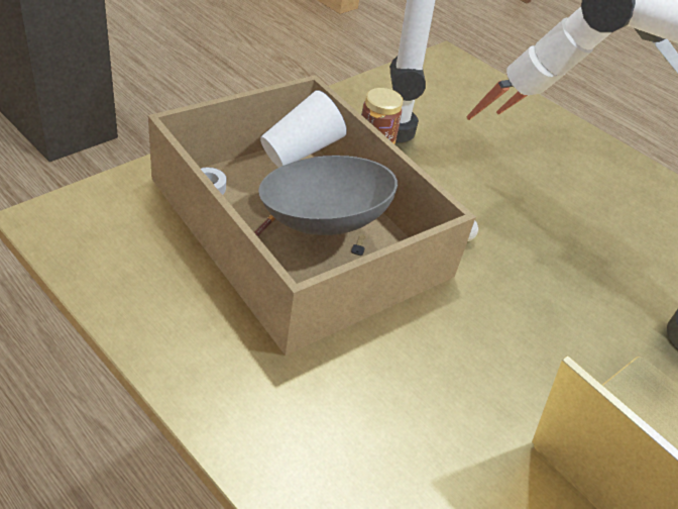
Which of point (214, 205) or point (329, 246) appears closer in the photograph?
point (214, 205)

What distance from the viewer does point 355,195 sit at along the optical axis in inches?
41.78

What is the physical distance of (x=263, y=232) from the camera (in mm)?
1068

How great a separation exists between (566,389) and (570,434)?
0.081m

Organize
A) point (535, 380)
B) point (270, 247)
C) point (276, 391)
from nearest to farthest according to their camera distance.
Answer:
point (276, 391) → point (535, 380) → point (270, 247)

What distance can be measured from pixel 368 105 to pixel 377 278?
32.0 centimetres

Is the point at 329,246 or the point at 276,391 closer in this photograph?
the point at 276,391

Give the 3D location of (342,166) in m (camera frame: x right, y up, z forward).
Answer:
(0.005, 0.135, 1.078)

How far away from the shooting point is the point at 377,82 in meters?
1.437

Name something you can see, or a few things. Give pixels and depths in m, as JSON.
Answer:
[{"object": "cup", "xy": [304, 130], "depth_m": 1.048}, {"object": "bowl", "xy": [328, 194], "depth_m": 1.072}]

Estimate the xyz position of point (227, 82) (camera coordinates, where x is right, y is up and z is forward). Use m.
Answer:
(-0.449, 0.693, 2.847)

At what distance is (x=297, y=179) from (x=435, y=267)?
24.9 cm

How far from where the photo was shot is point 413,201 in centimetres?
106.6

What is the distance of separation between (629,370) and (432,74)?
0.780 meters

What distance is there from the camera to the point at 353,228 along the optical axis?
949 millimetres

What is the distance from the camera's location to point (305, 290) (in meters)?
0.841

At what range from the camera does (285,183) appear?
1057 millimetres

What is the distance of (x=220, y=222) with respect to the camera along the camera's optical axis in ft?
3.107
